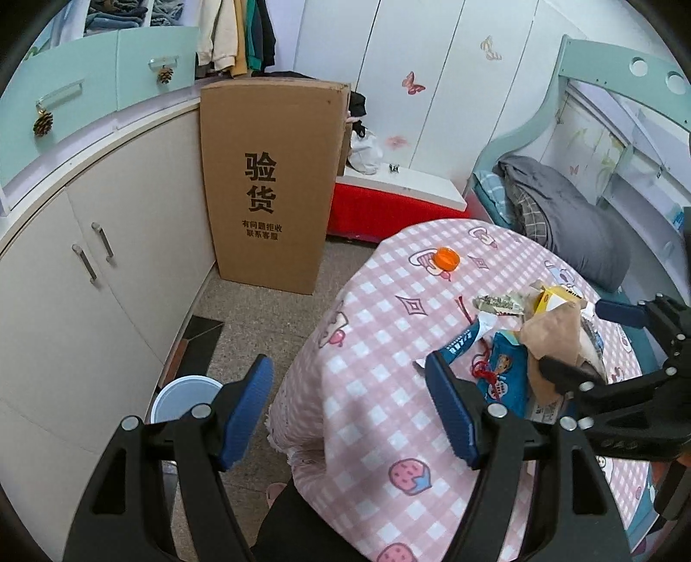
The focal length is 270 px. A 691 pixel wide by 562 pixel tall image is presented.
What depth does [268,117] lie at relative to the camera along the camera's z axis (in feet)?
2.009

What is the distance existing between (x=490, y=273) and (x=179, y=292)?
0.919 m

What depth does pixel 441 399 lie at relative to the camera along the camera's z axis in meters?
0.093

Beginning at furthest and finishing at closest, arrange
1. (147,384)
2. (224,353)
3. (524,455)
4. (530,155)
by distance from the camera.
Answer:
1. (530,155)
2. (224,353)
3. (147,384)
4. (524,455)

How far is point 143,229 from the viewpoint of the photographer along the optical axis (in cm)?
53.8

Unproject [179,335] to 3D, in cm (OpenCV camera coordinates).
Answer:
(-64.4, 18.0, 86.2)

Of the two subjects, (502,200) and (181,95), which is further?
(502,200)

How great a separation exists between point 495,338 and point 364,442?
0.149 meters

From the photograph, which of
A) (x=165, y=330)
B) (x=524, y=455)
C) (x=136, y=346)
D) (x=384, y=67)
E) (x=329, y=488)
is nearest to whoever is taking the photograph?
(x=524, y=455)

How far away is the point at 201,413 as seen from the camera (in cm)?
6.8

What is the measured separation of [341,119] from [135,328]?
821 millimetres

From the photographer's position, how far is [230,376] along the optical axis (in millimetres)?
836

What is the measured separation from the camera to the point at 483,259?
32.7cm

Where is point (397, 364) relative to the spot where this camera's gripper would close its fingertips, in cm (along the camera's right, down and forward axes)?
(4.0, 2.5, 7.1)

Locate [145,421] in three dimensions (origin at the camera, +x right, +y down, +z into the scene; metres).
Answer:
(-0.646, 0.424, 0.587)

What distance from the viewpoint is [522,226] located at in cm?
96.9

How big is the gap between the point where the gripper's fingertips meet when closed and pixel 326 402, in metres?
0.063

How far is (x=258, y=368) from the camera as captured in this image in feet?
0.328

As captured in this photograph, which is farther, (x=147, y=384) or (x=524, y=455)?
(x=147, y=384)

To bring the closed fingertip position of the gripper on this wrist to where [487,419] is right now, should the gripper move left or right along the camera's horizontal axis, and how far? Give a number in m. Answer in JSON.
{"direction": "right", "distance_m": 0.044}

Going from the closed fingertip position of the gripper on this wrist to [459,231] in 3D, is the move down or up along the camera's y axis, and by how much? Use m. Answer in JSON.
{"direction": "up", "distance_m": 0.120}

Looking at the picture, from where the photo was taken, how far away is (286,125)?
0.634 meters

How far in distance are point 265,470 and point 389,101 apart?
1.663m

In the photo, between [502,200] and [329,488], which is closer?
[329,488]

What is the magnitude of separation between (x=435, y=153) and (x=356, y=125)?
51.6cm

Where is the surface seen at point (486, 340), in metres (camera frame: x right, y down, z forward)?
(0.137, 0.051, 0.232)

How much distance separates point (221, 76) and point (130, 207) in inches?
27.17
